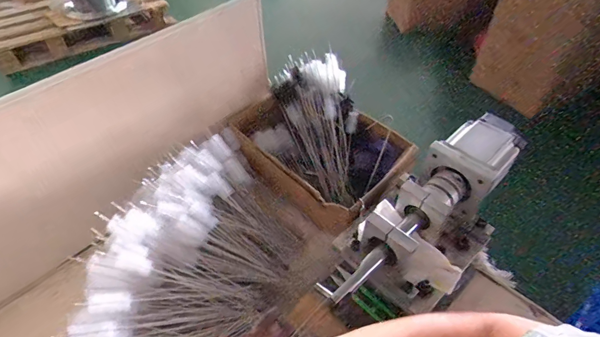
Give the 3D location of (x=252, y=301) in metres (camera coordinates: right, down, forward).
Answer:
(-0.064, 0.179, 0.506)

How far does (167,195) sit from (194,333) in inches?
6.88

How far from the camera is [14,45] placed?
2.26 m

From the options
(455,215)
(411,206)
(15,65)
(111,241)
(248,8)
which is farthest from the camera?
(15,65)

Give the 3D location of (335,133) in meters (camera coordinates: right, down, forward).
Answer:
(0.062, -0.061, 0.664)

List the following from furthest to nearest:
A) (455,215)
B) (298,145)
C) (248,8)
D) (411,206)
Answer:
(298,145), (248,8), (455,215), (411,206)

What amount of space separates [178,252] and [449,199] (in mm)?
347

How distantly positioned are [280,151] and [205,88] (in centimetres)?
17.3

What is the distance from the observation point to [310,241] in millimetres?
614

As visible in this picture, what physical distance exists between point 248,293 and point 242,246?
0.220ft

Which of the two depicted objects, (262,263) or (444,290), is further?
(262,263)

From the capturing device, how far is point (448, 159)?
485 mm

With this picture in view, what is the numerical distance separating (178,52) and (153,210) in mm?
283

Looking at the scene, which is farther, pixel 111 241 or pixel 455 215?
pixel 455 215

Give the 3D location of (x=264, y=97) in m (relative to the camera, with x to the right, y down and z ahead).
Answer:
(-0.065, -0.131, 0.695)

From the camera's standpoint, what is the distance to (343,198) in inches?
24.61

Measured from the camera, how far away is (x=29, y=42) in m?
2.28

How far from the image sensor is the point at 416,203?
0.46m

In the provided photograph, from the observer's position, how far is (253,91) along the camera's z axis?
69.9 cm

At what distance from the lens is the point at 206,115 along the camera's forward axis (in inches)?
27.17

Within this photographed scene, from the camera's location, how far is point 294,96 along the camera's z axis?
2.251 ft

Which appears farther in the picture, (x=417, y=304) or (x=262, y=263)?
(x=262, y=263)

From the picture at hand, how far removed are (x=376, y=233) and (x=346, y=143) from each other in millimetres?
263
